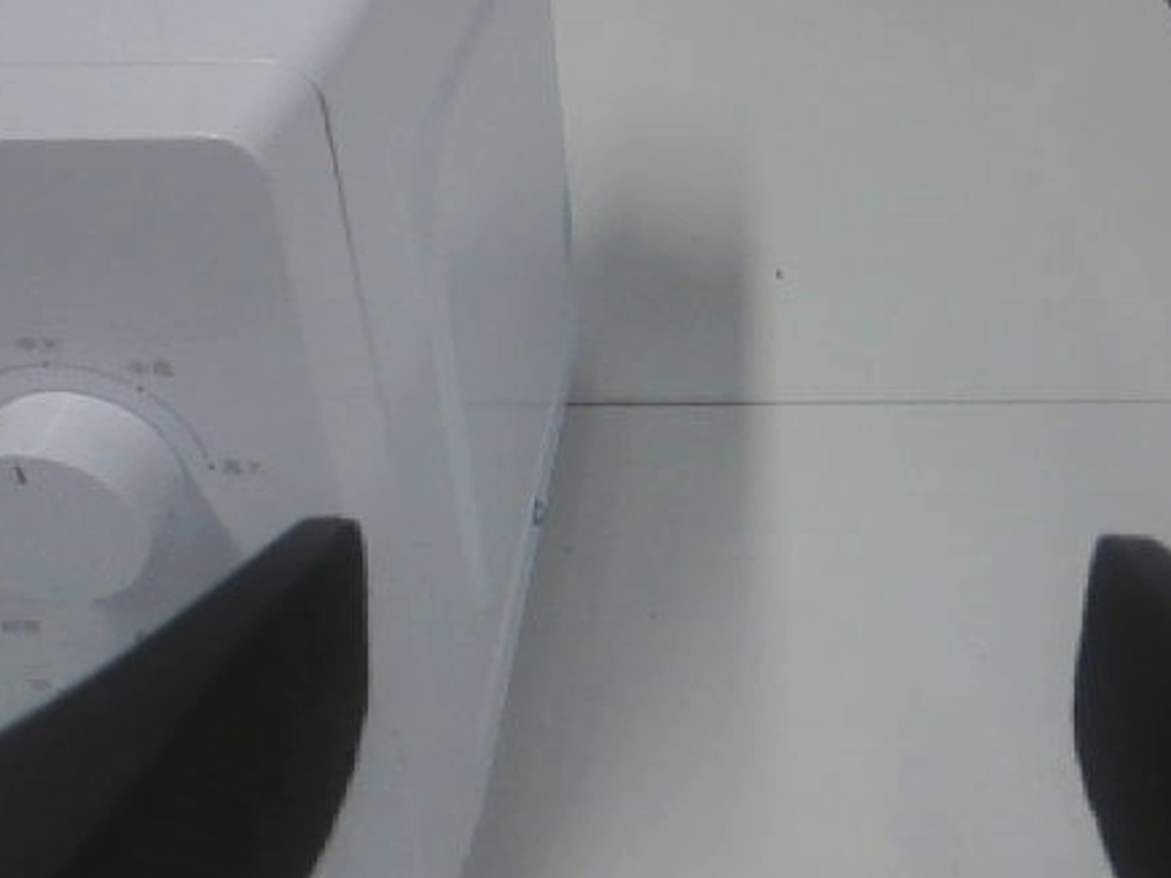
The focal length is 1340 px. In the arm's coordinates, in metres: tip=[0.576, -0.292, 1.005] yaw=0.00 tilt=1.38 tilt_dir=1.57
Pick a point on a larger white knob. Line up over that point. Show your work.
Larger white knob: at (63, 495)
Spot straight below the gripper: below the picture
Gap right in the picture: about -0.115 m
Gap up in the picture: about 0.095 m
Picture right, in the arm's axes = (cos(yaw), sin(yaw)) = (cos(0.00), sin(0.00)) = (1.000, 0.000)
Picture up, in the arm's axes = (-sin(yaw), cos(yaw)) = (0.000, 1.000)
Move = gap right * picture right + gap up * picture up = -0.115 * (1.000, 0.000) + 0.095 * (0.000, 1.000) = (-0.115, 0.095) m
Goal = tip + move = (0.576, -0.292) + (-0.115, 0.095) = (0.461, -0.197) m
Length of the move = sqrt((-0.115)^2 + 0.095^2) = 0.149 m
Lined up to begin with (within 0.02 m)? 0.149 >= 0.02, so no
